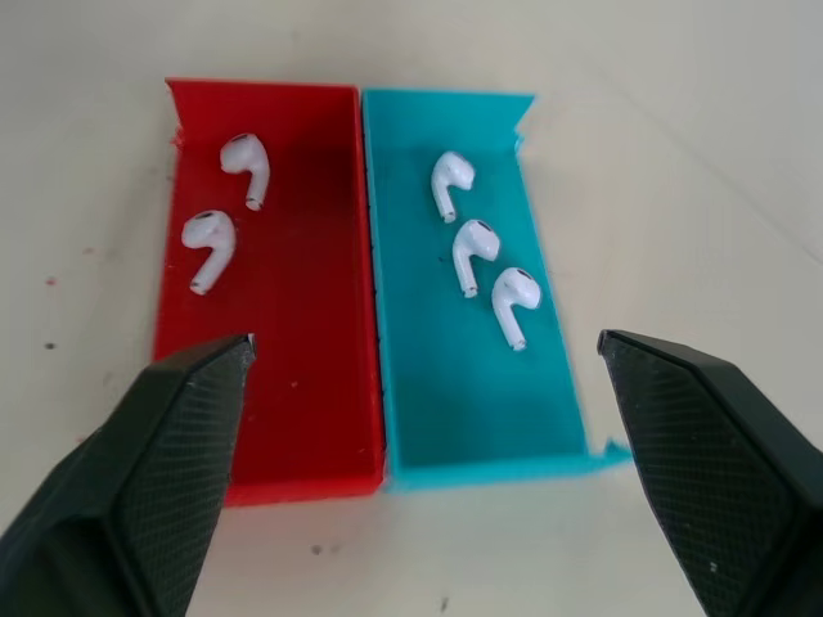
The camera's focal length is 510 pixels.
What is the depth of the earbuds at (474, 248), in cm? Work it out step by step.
Real span: about 2.7 cm
Opposite edges: (458, 279), (487, 226)
Apparent span = sqrt((487 - 458)^2 + (279 - 226)^2) = 60 px
Distance = focal length * real span / apparent span = 510 * 2.7 / 60 = 22.9 cm
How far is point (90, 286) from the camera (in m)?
0.201
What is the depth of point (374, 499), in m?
0.171
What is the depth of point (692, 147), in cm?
28.9
